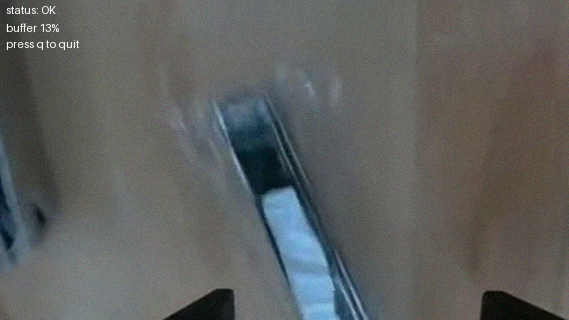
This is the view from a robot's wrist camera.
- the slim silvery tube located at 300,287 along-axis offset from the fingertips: 0.7 cm.
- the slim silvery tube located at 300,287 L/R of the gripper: Left.
